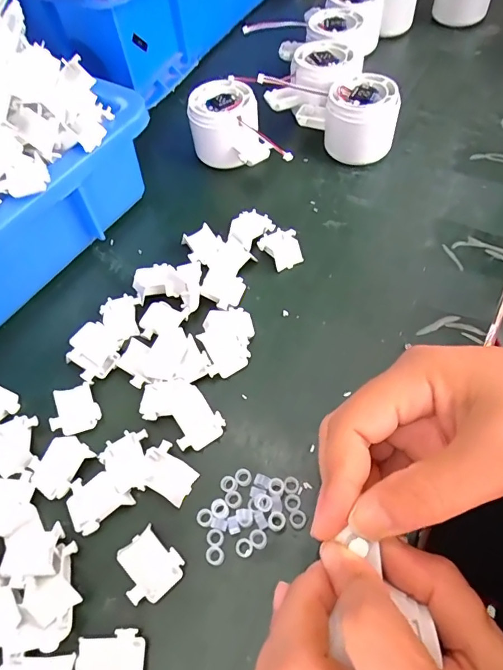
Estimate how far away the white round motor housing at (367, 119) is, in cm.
37.8
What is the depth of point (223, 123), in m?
0.357
